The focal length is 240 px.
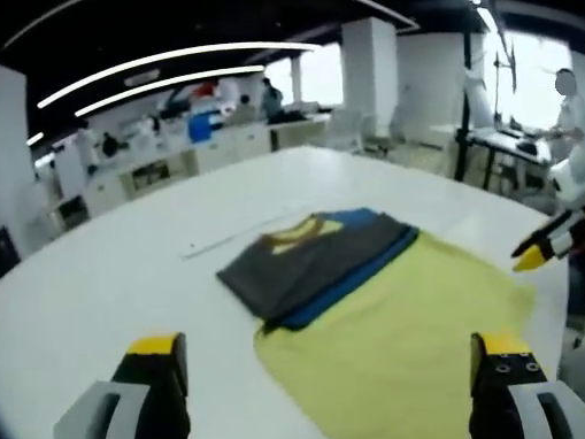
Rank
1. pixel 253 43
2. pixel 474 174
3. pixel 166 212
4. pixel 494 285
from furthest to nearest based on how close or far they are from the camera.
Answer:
pixel 253 43 → pixel 474 174 → pixel 166 212 → pixel 494 285

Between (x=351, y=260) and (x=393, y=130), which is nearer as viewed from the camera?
(x=351, y=260)

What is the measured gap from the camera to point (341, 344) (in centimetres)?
23.9

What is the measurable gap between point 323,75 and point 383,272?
5.804 m

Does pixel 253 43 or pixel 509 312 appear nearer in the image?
pixel 509 312

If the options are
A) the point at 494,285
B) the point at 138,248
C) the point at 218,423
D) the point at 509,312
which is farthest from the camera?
the point at 138,248

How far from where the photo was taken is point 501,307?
22.0 centimetres

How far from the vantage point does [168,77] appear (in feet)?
15.986

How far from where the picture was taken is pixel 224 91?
18.323 ft

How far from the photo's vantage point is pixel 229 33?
12.676ft

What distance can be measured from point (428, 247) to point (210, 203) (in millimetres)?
556

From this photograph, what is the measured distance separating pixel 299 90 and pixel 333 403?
252.80 inches

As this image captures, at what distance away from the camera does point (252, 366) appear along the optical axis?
0.229m

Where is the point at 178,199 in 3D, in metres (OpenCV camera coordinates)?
(-0.380, -0.070, 0.749)

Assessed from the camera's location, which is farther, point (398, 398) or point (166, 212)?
point (166, 212)

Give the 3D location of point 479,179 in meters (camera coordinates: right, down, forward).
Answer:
(1.438, -0.338, 1.478)

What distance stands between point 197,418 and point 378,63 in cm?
478.6

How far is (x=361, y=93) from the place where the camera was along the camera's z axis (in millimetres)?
4018

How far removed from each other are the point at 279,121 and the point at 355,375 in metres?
2.866

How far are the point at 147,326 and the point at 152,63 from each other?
20.307ft

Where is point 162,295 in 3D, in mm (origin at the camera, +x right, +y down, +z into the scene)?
(-216, 119, 345)

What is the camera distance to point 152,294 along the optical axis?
34.9cm

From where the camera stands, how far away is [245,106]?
4.160 m
